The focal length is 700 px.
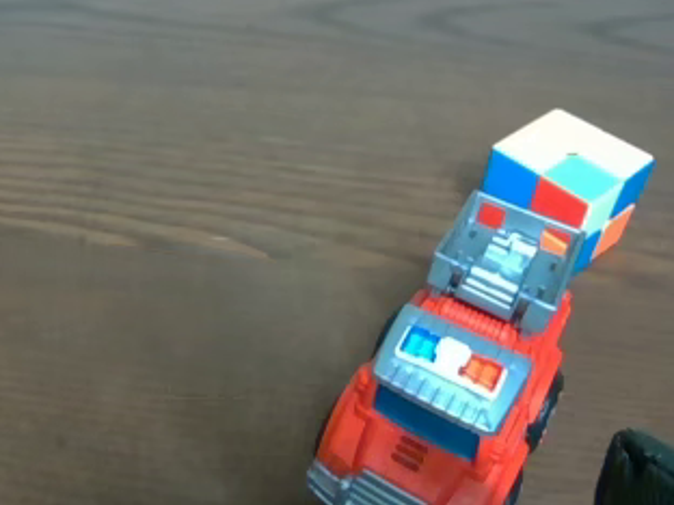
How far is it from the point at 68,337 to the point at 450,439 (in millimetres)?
166

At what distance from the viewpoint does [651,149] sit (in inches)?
16.01

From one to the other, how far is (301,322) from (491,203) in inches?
3.94

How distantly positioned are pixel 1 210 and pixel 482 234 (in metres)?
0.241

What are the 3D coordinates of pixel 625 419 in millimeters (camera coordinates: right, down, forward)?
(107, 63, 282)

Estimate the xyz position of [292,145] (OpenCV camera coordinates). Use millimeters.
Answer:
(-26, -60, 390)

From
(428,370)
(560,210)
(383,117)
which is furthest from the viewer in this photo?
(383,117)

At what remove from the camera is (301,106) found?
41.7cm

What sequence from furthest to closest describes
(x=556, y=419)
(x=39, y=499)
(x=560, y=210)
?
(x=560, y=210), (x=556, y=419), (x=39, y=499)

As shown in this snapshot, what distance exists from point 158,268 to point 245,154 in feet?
0.308

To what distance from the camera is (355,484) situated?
21.8 centimetres

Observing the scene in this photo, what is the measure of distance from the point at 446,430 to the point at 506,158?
14.8 cm

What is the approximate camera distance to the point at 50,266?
31.3 cm

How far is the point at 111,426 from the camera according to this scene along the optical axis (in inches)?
10.19

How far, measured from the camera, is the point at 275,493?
0.247 metres

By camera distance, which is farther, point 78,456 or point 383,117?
point 383,117

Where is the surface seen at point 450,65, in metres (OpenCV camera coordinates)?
(0.072, -0.121, 0.462)

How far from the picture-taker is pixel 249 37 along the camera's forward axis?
475 mm

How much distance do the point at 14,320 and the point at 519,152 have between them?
230mm

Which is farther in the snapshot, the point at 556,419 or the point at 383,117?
the point at 383,117

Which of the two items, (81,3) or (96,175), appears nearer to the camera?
(96,175)

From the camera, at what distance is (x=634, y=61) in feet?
1.568

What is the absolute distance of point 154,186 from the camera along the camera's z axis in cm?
35.8
